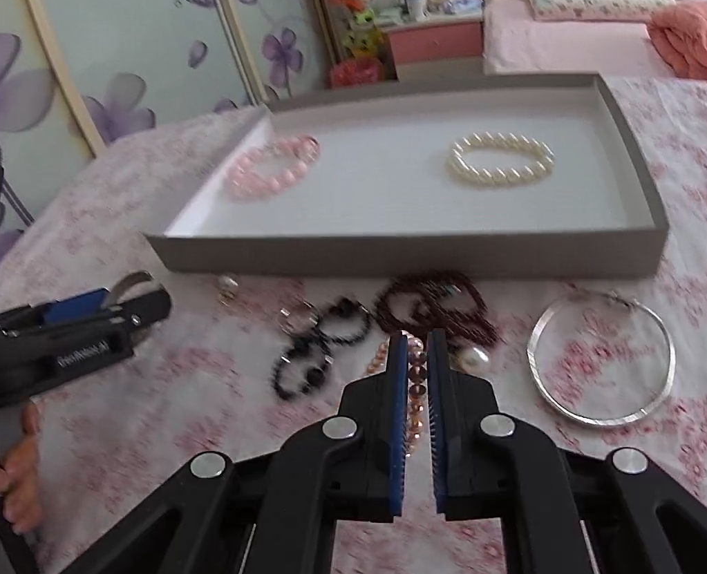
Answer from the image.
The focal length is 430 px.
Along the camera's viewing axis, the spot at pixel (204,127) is 50.7 cm out.
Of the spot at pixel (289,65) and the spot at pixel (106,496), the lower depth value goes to the spot at pixel (106,496).
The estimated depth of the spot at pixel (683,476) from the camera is 11.6 cm.
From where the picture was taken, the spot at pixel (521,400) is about 16.6 cm away.
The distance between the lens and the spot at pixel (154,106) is 111.9 cm.
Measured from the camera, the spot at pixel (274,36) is 162.6 cm away.
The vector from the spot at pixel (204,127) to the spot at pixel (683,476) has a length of 57.9 cm.
